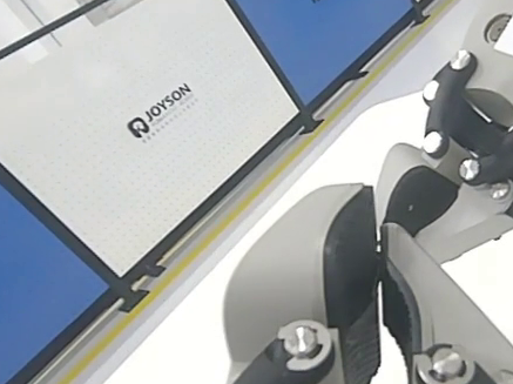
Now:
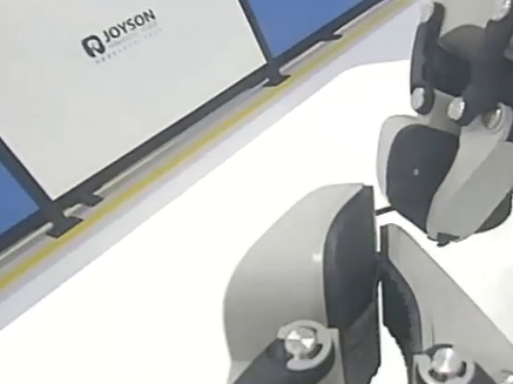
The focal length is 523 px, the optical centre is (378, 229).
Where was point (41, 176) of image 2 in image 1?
[107, 256]
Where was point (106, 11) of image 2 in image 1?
[146, 92]
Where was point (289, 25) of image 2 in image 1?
[319, 72]
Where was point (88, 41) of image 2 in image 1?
[133, 123]
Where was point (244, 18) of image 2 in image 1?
[273, 74]
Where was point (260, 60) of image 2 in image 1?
[293, 110]
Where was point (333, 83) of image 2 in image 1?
[353, 124]
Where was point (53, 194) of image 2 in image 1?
[120, 271]
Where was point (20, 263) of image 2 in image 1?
[101, 341]
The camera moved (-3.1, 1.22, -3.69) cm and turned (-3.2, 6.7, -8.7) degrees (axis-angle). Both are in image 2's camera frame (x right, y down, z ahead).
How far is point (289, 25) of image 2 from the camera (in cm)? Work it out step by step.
In image 1: (319, 72)
Lens distortion: small
Corrected for the turn = (319, 72) rotated by (3.2, -6.7, 8.7) degrees = (282, 24)
Parallax in x = 282 − 289 = -7 px, too small to triangulate
Depth ≈ 303.2 cm
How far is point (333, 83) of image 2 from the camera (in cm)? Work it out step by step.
In image 1: (353, 124)
Lens distortion: small
Corrected for the turn = (353, 124) rotated by (3.2, -6.7, 8.7) degrees = (309, 85)
Parallax in x = 309 − 333 = -24 px
Pixels from centre = 309 − 378 = -69 px
Depth = (focal length × move right − pixels from centre × move ahead) / parallax = (523 × (-3.1) − (-69) × (-3.69)) / (-24) = (-1621.3 − 254.61) / (-24) = -1875.91 / (-24) = 78.2 cm
